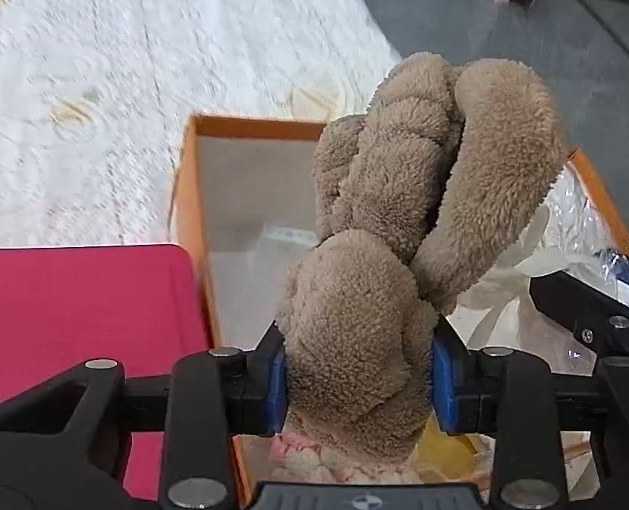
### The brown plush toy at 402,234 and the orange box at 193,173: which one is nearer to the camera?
The nearer one is the brown plush toy.

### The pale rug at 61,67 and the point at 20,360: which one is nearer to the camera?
The nearer one is the point at 20,360.

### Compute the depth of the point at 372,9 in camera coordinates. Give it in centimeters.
Somewhere near 140.2 cm.

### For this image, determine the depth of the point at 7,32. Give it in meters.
About 0.425 m.

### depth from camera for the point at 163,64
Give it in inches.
Looks like 18.2 in.

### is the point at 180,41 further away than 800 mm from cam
no

